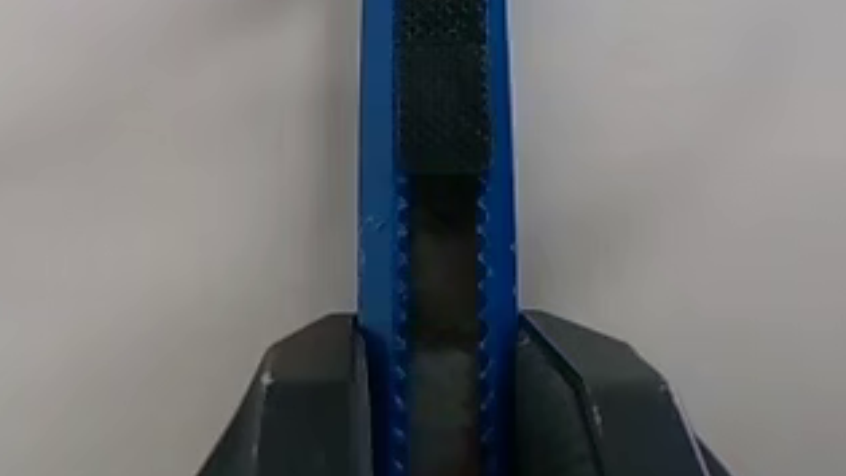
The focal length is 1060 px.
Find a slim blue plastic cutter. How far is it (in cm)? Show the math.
Pixel: (439, 213)
Opposite edges: (362, 219), (515, 217)
Apparent span = √((515 − 362)² + (219 − 217)²) = 153 px
Physical span ≈ 1.4 cm
Depth = focal length × physical span ÷ apparent span = 1060 × 1.4 ÷ 153 = 9.7 cm
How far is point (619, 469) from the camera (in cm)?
7.0
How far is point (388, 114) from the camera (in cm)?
9.9
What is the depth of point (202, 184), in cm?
11.1
